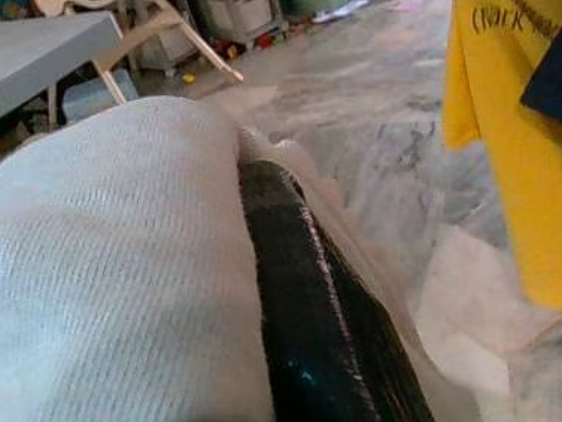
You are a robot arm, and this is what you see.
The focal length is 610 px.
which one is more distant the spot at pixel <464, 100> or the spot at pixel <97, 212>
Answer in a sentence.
When the spot at pixel <464, 100> and the spot at pixel <97, 212> are compared by camera distance, the farther is the spot at pixel <464, 100>.
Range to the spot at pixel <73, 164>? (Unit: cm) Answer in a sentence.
The distance from the camera to the spot at pixel <73, 164> is 6.7 cm.
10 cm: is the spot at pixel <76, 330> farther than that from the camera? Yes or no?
no
